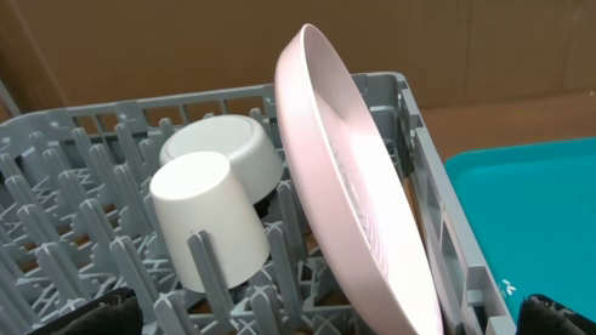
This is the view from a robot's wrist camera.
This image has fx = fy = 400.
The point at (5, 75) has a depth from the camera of 63 cm.
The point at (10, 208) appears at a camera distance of 48 cm.
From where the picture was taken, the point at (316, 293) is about 30 cm away.
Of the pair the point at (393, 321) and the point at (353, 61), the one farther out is the point at (353, 61).
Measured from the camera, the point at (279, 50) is 57 cm away.
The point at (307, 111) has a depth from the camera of 16 cm.
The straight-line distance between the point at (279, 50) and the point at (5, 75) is 42 cm.
